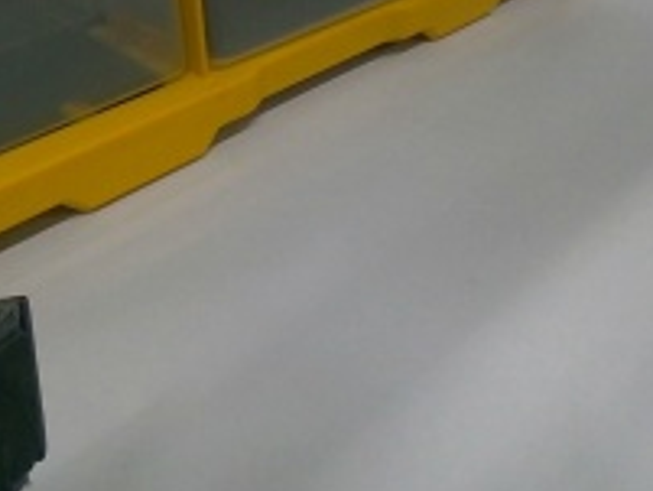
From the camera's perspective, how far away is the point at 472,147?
10.81 inches

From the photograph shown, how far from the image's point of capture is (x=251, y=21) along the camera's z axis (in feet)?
0.86

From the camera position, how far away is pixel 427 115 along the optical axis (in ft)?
0.96

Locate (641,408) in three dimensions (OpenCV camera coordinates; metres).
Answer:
(0.082, 0.042, 0.182)

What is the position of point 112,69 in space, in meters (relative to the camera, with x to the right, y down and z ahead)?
(-0.070, -0.057, 0.230)

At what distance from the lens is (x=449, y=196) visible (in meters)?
0.25

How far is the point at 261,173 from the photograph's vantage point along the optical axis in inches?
10.14

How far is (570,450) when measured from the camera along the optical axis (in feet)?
0.56

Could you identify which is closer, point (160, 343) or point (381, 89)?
point (160, 343)

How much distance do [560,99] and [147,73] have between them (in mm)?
173

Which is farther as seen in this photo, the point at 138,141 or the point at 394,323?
the point at 138,141

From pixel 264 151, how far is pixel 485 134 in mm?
88

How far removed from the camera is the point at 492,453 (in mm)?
171

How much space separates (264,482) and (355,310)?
0.06 metres

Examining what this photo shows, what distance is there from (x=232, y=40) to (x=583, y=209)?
0.14 meters

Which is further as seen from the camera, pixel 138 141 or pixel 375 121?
pixel 375 121

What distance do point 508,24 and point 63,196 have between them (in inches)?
9.52

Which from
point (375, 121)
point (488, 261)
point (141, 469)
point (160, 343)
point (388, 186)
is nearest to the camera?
point (141, 469)

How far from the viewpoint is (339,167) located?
0.861 feet

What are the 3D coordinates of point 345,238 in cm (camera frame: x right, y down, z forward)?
(0.6, -0.2, 23.2)

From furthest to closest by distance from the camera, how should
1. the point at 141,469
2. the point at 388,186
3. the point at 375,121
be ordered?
the point at 375,121
the point at 388,186
the point at 141,469

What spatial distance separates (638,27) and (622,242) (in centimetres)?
17.7

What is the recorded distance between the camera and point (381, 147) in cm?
27.3
